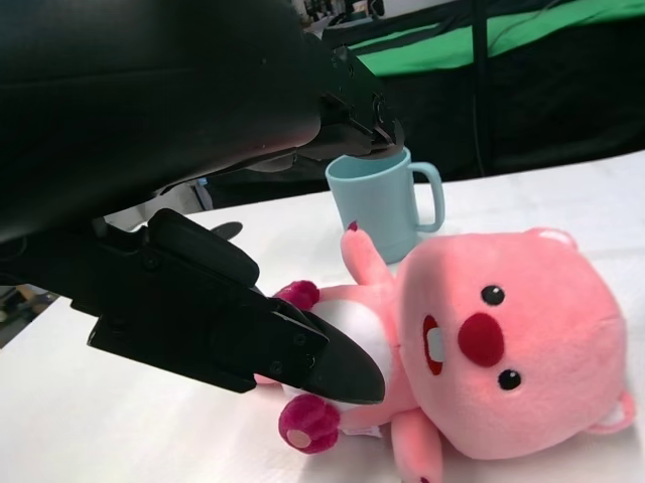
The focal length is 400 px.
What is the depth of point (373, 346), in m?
0.20
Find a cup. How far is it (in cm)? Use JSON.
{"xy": [378, 201], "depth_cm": 34.5}
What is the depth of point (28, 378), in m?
0.39
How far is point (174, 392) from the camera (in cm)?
31.9
